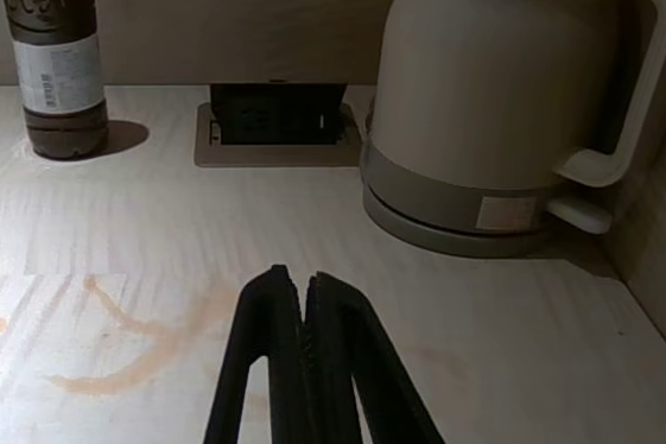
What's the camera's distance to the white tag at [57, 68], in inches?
22.0 inches.
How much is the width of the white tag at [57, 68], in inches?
2.4 inches.
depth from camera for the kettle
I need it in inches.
16.5 inches.
